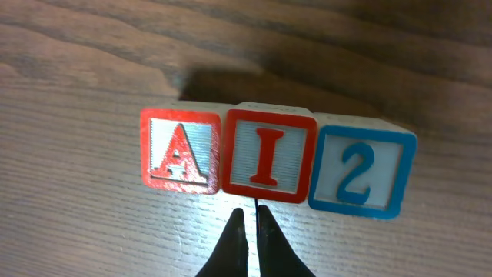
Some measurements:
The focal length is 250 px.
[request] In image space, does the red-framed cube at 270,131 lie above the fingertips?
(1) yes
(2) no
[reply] 1
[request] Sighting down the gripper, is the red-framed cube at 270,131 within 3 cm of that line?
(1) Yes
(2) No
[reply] 2
